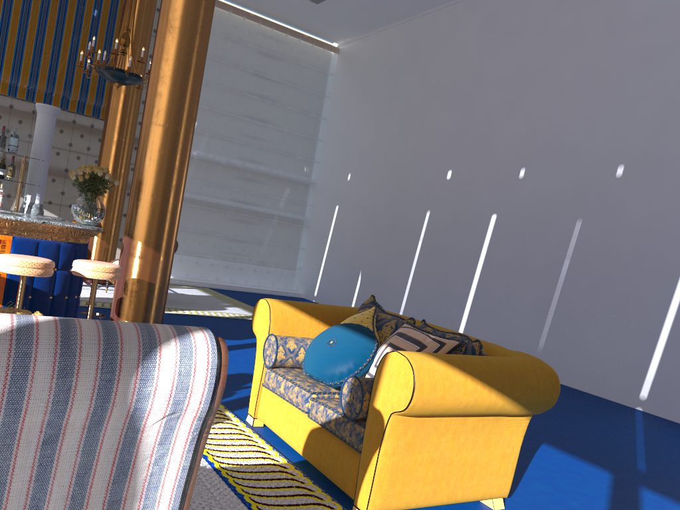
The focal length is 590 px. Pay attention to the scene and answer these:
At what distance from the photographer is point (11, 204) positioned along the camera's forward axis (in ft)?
19.5

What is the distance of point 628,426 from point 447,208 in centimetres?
486

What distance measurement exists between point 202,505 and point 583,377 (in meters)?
5.89

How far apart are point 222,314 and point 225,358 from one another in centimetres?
737

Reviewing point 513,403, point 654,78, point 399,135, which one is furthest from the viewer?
point 399,135

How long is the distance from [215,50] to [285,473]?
1059 centimetres

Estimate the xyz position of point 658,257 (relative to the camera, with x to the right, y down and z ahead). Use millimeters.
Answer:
(3503, -45, 6750)

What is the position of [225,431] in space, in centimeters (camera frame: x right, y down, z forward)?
(-79, 105, 365)

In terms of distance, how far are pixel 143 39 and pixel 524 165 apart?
6422 millimetres

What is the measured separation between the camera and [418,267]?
33.4ft

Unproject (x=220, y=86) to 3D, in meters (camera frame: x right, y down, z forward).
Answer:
(-2.72, -3.58, 12.07)

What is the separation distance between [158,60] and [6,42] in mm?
6231

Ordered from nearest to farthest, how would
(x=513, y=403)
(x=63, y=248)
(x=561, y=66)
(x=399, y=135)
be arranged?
(x=513, y=403) → (x=63, y=248) → (x=561, y=66) → (x=399, y=135)

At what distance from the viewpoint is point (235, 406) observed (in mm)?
4233

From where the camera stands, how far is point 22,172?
231 inches

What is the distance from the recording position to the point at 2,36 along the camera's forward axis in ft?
32.6

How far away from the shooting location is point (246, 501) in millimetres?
2740

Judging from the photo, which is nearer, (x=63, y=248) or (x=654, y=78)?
(x=63, y=248)

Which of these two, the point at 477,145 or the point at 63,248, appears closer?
the point at 63,248

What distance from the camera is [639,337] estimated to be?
22.3ft

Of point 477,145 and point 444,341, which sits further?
point 477,145

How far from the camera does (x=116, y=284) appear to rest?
18.6 ft

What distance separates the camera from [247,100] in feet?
40.7
